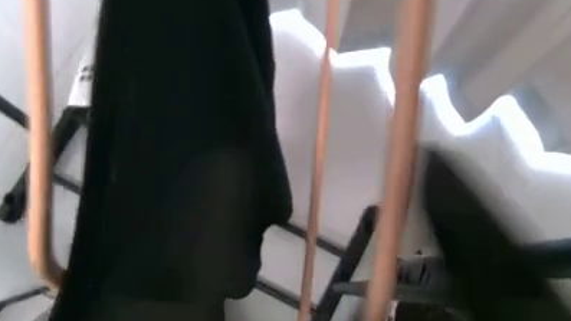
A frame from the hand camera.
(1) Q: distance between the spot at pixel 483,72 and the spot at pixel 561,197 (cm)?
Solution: 35.9 cm.
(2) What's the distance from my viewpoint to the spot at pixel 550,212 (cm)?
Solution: 108.7 cm.
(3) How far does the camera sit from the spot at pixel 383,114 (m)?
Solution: 1.118 m.
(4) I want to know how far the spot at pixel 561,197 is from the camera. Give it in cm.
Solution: 108.1 cm.
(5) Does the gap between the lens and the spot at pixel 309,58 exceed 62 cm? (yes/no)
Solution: Yes.
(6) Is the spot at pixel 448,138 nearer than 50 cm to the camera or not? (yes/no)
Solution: No.
